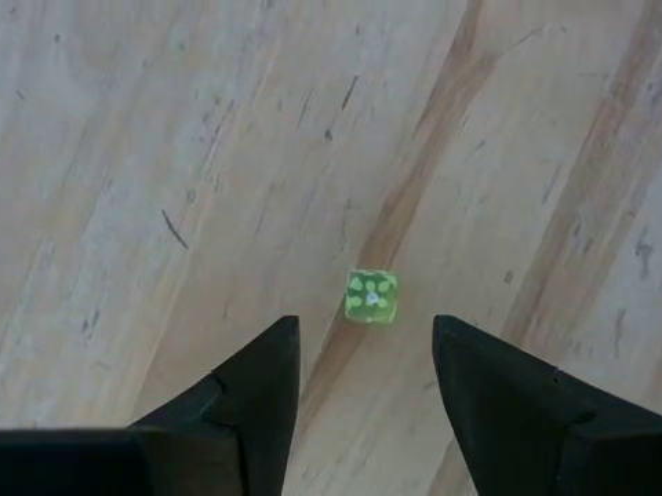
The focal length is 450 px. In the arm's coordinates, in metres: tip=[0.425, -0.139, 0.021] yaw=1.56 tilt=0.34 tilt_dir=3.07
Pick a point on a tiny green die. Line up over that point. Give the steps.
Tiny green die: pixel (371, 298)
Spot straight below the gripper: (358, 316)
Error right in the image ≈ 0.004 m
Error up in the image ≈ 0.005 m
Image right, in the arm's axes = (cos(yaw), sin(yaw)) = (cos(1.56), sin(1.56)) = (0.011, 1.000)
Image up, in the arm's axes = (-sin(yaw), cos(yaw)) = (-1.000, 0.011)
Move = error right × image right + error up × image up = 0.004 × (0.011, 1.000) + 0.005 × (-1.000, 0.011) = (-0.005, 0.004) m
New position = tip + move = (0.425, -0.139) + (-0.005, 0.004) = (0.420, -0.135) m
Distance to move = √((-0.005)² + 0.004²) = 0.006 m
Lined up to begin with (within 0.02 m)? 0.006 < 0.02, so yes
